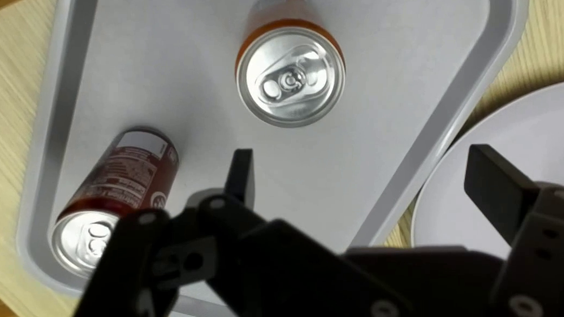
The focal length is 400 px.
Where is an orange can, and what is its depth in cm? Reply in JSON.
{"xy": [291, 79], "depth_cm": 19.7}
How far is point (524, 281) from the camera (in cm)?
7.4
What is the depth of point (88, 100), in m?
0.31
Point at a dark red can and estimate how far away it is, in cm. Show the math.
Pixel: (125, 171)
Edges: (67, 270), (166, 137)
Apparent size = √((166 − 67)² + (270 − 137)²) = 166 px
Actual size ≈ 11.2 cm
Distance from the camera = focal length × actual size / apparent size = 400 × 11.2 / 166 = 27.0 cm
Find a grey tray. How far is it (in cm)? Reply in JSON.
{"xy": [385, 63], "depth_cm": 30.3}
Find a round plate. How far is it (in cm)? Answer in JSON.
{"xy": [547, 139], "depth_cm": 33.8}
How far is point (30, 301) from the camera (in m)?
0.40
